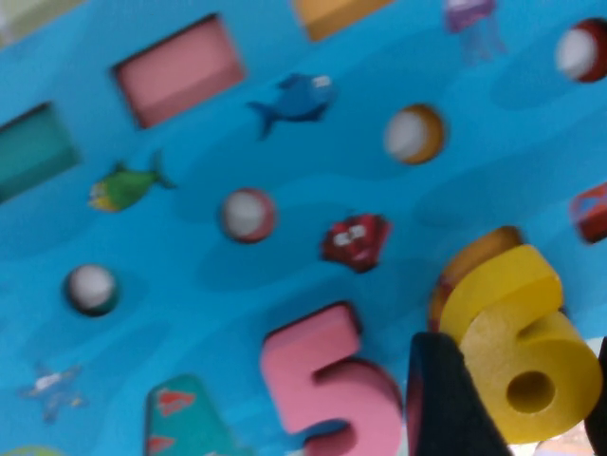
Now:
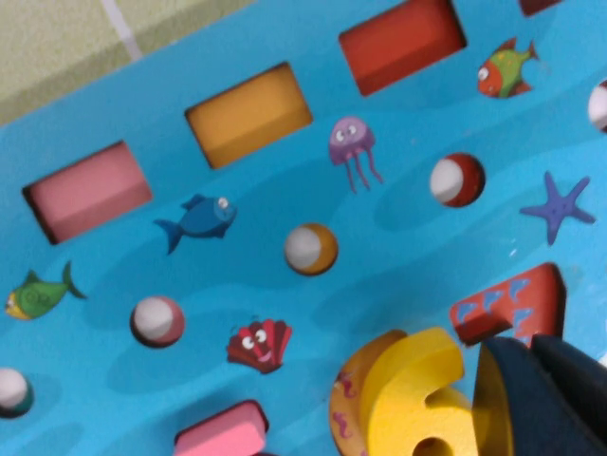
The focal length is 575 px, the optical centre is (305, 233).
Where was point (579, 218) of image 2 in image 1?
out of view
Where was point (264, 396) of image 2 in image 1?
[358, 297]
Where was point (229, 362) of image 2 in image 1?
[322, 260]
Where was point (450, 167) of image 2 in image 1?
[580, 36]
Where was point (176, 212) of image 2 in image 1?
[271, 92]
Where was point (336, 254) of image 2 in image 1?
[444, 139]
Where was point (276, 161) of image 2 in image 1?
[381, 30]
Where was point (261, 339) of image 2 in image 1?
[356, 236]
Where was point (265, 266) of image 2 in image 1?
[364, 154]
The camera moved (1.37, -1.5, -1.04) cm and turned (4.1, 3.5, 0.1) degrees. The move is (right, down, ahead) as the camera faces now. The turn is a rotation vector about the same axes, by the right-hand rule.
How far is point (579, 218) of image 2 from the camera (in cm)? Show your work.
Same point in image 1: out of view, so can't triangulate
Depth by eye ≈ 13.1 cm
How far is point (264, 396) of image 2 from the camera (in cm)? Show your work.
Same point in image 1: (358, 297)
Lens distortion: small
Corrected for the turn = (358, 297) rotated by (-4.1, -3.5, -0.1) degrees = (323, 339)
Disparity in x = 323 − 264 = 59 px
Pixels from centre = 323 − 305 = 18 px
Depth = (focal length × move right − pixels from centre × move ahead) / disparity = (575 × 1.37 − 18 × (-1.04)) / 59 = (787.75 − (-18.72)) / 59 = 806.47 / 59 = 13.7 cm
